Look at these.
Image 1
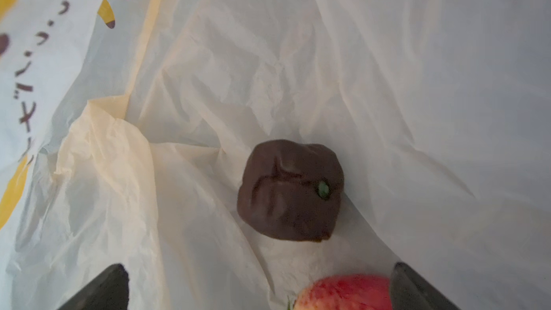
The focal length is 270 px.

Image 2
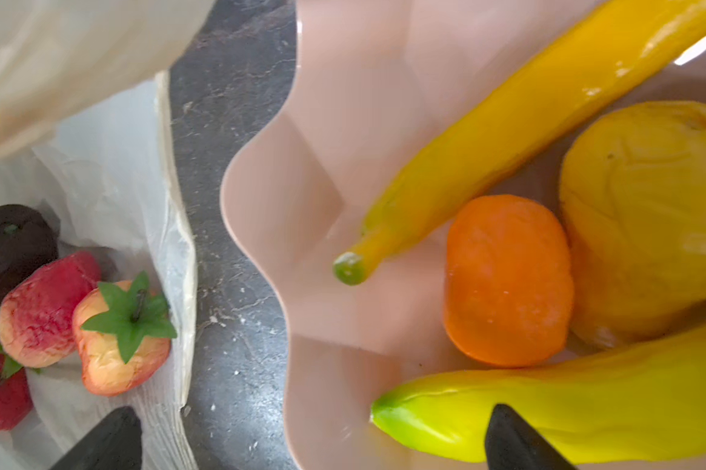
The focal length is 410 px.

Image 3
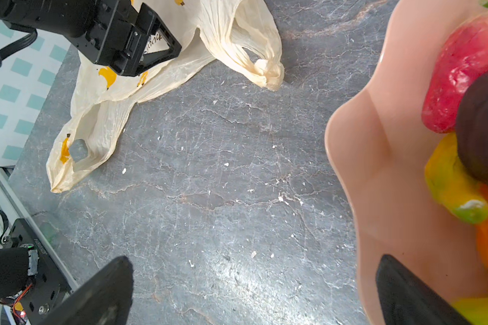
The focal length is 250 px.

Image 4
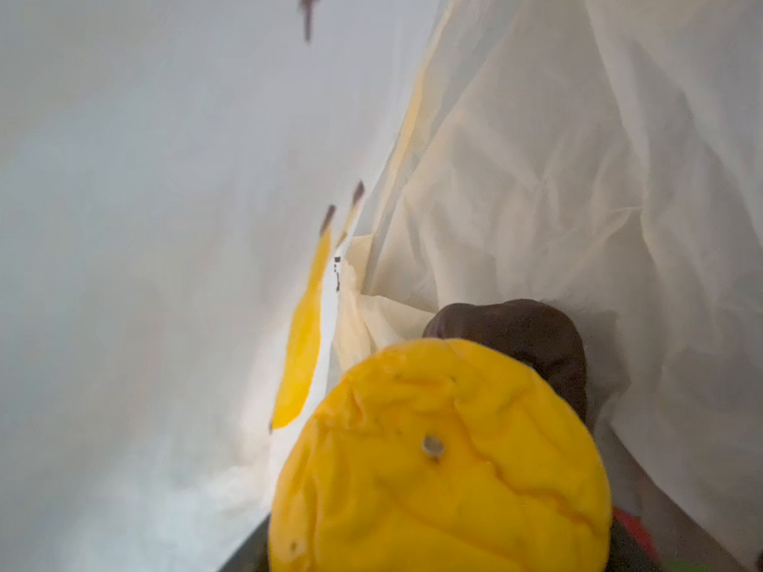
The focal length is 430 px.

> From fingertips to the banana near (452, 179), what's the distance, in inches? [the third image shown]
4.8 inches in a straight line.
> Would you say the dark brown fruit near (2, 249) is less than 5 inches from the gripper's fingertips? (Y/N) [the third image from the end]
N.
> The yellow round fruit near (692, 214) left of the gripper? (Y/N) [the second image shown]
N.
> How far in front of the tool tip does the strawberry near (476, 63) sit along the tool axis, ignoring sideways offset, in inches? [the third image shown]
3.0 inches in the pointing direction.
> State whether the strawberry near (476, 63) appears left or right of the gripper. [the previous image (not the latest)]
Right!
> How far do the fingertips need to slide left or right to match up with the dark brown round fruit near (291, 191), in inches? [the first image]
Close to 0.7 inches to the right.
